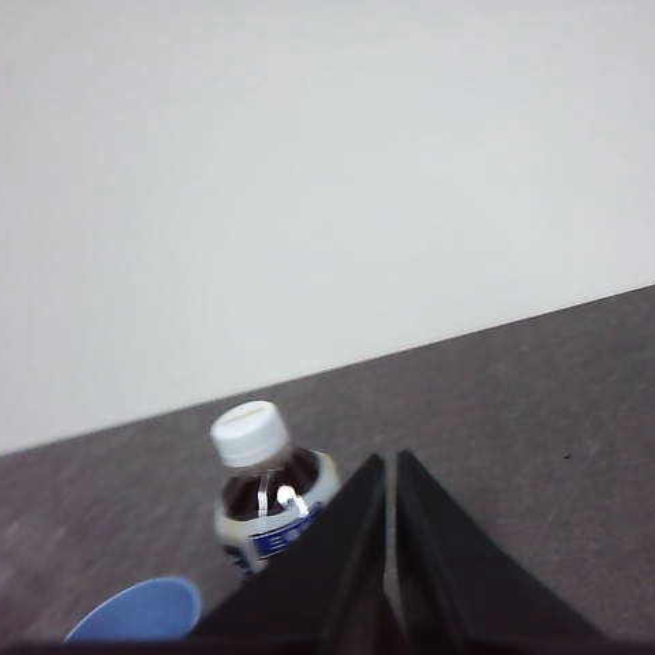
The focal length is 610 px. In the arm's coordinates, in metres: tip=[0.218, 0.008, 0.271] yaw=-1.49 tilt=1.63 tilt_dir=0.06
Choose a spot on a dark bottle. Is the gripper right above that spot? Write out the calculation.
Dark bottle: at (265, 493)
Spot straight below the gripper: below the picture
Offset right in the picture ≈ -0.079 m
Offset up in the picture ≈ 0.125 m
Picture right, in the arm's axes = (cos(yaw), sin(yaw)) = (cos(-1.49), sin(-1.49)) = (0.081, -0.997)
Picture up, in the arm's axes = (-sin(yaw), cos(yaw)) = (0.997, 0.081)
Move = offset right × picture right + offset up × picture up = -0.079 × (0.081, -0.997) + 0.125 × (0.997, 0.081) = (0.118, 0.089) m
New position = tip + move = (0.218, 0.008) + (0.118, 0.089) = (0.336, 0.097) m
Distance to move = √(0.118² + 0.089²) = 0.148 m
Lined up (within 0.02 m)? 0.148 ≥ 0.02, so no
